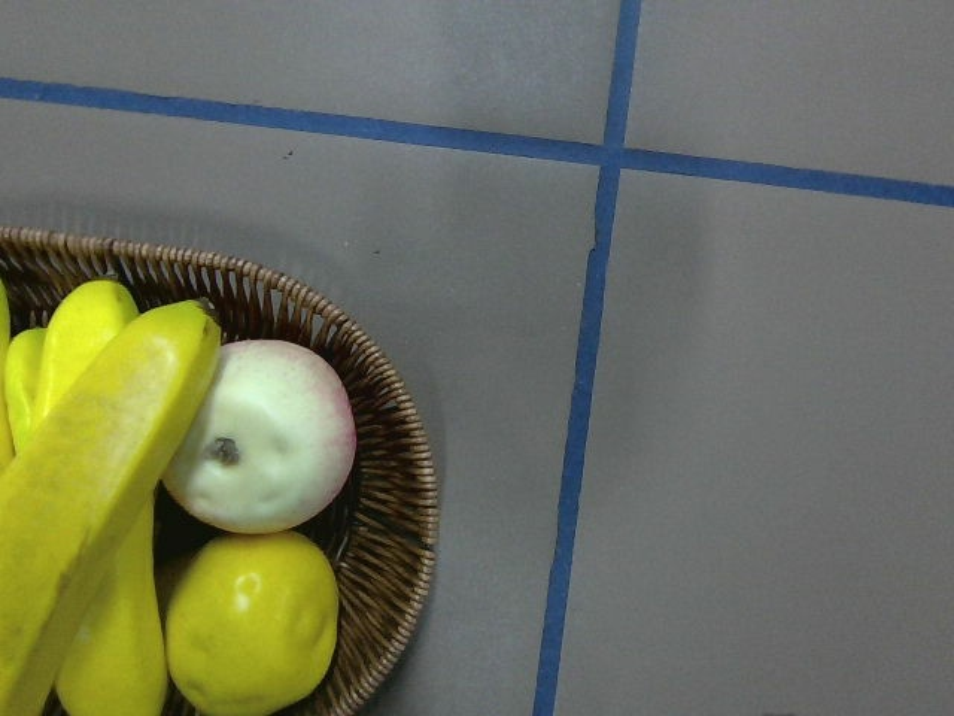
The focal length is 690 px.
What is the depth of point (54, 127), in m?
0.342
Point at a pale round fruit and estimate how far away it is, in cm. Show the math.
Location: (263, 458)
Endpoints: (231, 530), (311, 352)
Size in the image = √((311 - 231)² + (530 - 352)²) = 195 px
Real size ≈ 7.7 cm
Distance from the camera = focal length · real size / size in the image = 690 · 7.7 / 195 = 27.2 cm
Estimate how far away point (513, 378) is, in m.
0.341
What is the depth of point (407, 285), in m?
0.341
